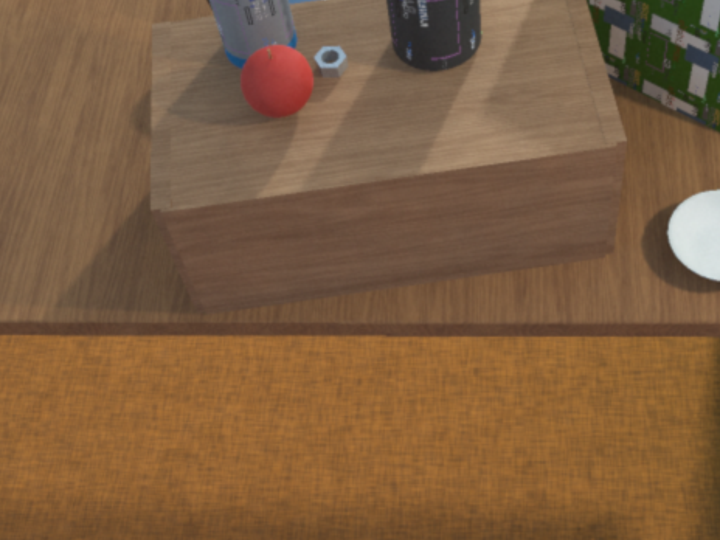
From the camera's point of view, which is nearer: the nut at [328, 56] or the surface at [152, 348]?
Answer:
The nut at [328, 56]
Estimate depth: the surface at [542, 219].
Answer:
103.6 cm
Give the depth of the surface at [219, 294] relative to the camera.
Answer:
108.9 cm
how far away is the surface at [103, 463] from the camera in this shot
Answer:
206.4 cm
Please tell me the depth of the surface at [273, 259] as seen from the camera.
Answer:
105.0 cm
How far would I have to move to get from the surface at [219, 294] to the nut at [328, 56] in a straight line?
Answer:
24.5 cm
